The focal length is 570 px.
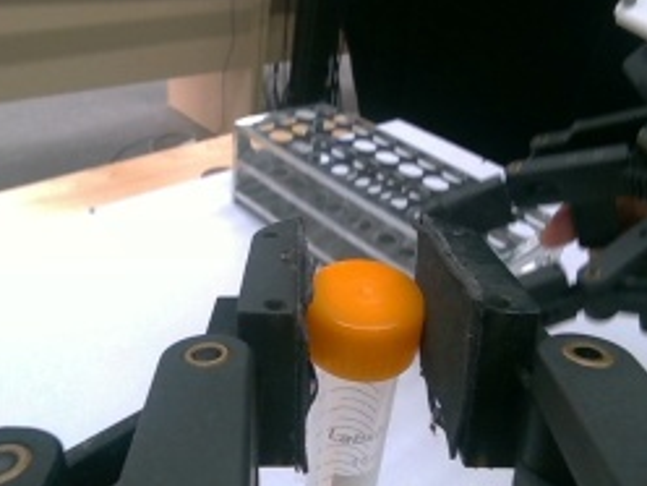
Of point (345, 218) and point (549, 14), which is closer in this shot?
point (345, 218)

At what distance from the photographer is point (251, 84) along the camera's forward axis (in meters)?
1.909

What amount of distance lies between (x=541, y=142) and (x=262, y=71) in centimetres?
175.3

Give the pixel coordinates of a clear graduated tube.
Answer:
[343,466]

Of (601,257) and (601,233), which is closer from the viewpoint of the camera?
(601,257)

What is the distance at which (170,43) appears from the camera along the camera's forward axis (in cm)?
166.1

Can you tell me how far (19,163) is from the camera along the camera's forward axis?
6.228 feet

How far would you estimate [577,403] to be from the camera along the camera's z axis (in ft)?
0.205

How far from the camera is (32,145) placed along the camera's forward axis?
2018mm

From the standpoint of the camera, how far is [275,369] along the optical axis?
7.9 centimetres

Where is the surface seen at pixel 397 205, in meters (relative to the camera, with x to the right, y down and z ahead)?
(0.048, -0.024, 0.372)

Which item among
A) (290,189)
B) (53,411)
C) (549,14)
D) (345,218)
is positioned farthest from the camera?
(549,14)

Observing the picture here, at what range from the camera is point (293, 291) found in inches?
3.28

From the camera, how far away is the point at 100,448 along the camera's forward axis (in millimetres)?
69

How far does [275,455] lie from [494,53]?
1272 mm

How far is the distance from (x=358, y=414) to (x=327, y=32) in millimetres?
1584

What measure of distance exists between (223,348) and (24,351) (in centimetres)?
30.2

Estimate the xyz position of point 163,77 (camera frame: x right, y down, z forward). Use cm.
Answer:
(-48.5, -49.8, 169.9)
